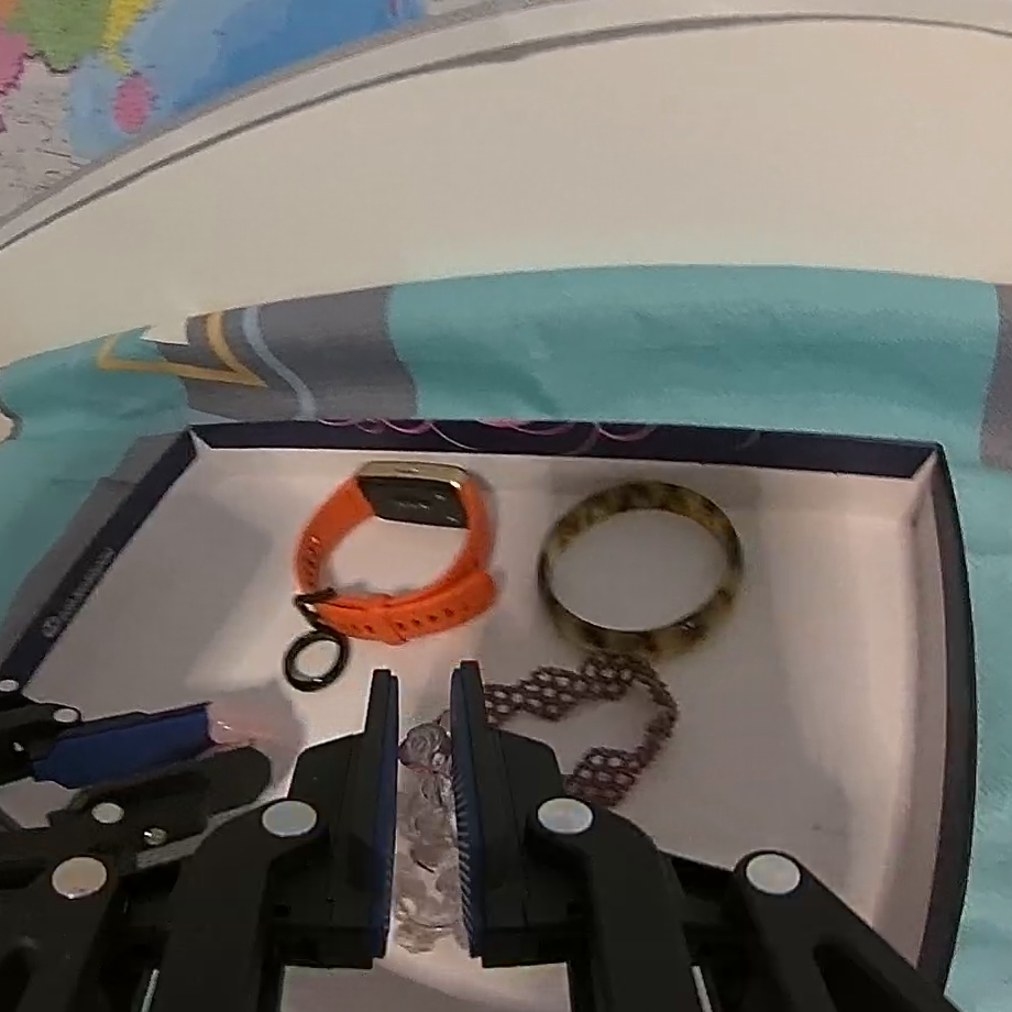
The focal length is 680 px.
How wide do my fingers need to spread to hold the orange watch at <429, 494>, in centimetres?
About 6.6 cm across.
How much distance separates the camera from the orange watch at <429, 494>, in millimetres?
About 222 mm.
